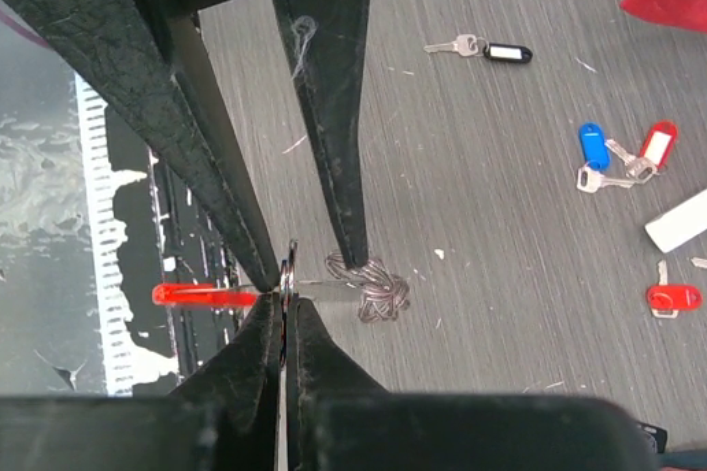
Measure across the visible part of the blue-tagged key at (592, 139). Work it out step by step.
Real size ≈ 4.8 cm
Opposite edges: (588, 122), (600, 170)
Size in pixels = √((600 − 588)² + (170 − 122)²) = 49 px
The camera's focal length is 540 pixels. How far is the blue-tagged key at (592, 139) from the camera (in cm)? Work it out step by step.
Depth = focal length × real size ÷ size in pixels = 540 × 4.8 ÷ 49 = 52.9 cm
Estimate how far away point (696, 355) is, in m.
0.47
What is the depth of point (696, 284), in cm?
48.2
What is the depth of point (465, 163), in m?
0.52
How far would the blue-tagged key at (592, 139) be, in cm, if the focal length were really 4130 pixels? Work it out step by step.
Depth = focal length × real size ÷ size in pixels = 4130 × 4.8 ÷ 49 = 404.6 cm
